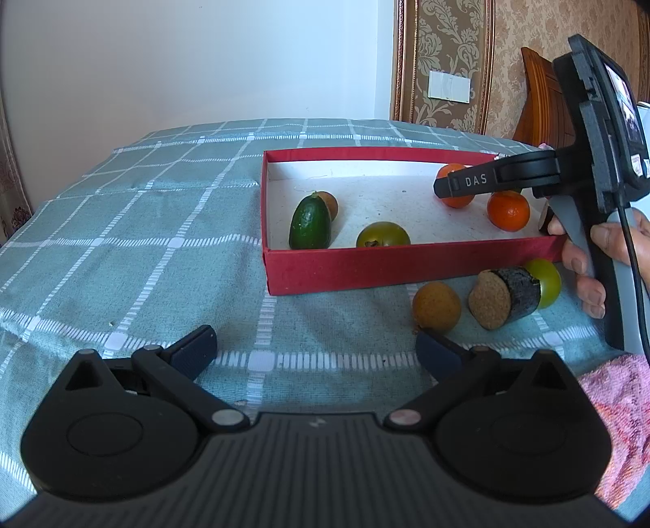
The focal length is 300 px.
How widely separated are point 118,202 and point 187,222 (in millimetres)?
121

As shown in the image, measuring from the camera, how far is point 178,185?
323mm

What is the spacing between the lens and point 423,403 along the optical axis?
6.5cm

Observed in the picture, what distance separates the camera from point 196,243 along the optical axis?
229 millimetres

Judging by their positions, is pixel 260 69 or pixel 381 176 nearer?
pixel 381 176

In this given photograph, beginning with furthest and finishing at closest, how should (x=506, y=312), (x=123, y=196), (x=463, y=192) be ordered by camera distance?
(x=123, y=196) → (x=463, y=192) → (x=506, y=312)

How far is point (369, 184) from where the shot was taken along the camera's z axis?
0.31 metres

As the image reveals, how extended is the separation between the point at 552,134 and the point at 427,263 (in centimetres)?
125.6

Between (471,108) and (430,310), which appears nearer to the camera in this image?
(430,310)

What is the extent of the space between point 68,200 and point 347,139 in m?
0.45

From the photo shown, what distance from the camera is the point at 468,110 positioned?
851mm

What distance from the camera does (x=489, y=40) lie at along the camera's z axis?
708 millimetres

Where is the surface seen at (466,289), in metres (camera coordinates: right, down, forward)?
(0.100, 0.022, 0.184)

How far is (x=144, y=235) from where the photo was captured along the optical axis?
239 mm

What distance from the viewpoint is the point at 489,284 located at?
15.5 cm

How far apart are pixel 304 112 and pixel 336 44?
23.6 cm

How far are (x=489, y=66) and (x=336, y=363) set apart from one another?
111.8 cm

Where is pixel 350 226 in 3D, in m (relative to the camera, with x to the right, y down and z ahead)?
(0.028, -0.024, 0.245)

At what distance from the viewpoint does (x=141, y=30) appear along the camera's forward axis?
0.55 m

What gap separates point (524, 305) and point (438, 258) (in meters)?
0.06

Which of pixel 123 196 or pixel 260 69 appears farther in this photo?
pixel 260 69

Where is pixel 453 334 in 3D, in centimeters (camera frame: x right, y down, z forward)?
(7.9, 4.5, 15.7)

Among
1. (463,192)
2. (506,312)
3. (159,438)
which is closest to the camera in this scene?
(159,438)
